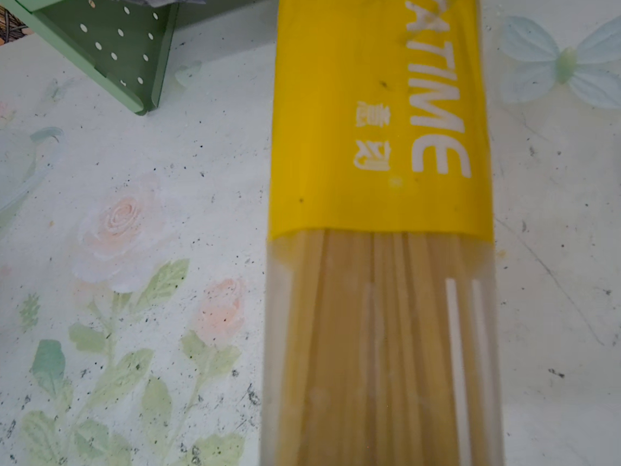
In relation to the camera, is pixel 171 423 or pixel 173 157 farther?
pixel 173 157

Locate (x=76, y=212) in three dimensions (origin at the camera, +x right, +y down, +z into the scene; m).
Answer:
(-0.222, -0.017, 0.406)

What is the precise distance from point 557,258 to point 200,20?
43.3cm

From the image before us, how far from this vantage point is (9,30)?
0.64 metres

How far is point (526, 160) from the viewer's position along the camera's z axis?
232 millimetres

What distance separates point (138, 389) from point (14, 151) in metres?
0.35

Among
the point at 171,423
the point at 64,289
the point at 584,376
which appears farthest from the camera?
the point at 64,289

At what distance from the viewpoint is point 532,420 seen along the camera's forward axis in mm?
180

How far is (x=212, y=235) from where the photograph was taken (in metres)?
0.32

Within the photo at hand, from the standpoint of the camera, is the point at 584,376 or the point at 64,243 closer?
the point at 584,376

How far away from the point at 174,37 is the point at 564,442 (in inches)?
19.88

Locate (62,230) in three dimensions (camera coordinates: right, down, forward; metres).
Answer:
(-0.233, -0.001, 0.404)

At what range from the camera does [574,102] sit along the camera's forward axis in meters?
0.23

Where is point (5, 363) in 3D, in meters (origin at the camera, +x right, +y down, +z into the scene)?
(-0.257, 0.106, 0.366)

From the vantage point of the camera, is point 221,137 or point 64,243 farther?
point 64,243

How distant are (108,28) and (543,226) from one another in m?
0.41

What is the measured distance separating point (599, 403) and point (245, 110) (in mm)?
346

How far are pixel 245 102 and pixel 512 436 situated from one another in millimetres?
334

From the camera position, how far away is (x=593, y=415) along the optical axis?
16.8cm

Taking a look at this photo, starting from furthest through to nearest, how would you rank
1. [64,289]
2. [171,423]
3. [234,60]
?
[234,60]
[64,289]
[171,423]

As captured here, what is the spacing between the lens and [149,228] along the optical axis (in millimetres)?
357

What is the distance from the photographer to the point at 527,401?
184 millimetres

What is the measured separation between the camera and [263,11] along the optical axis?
40.7 centimetres
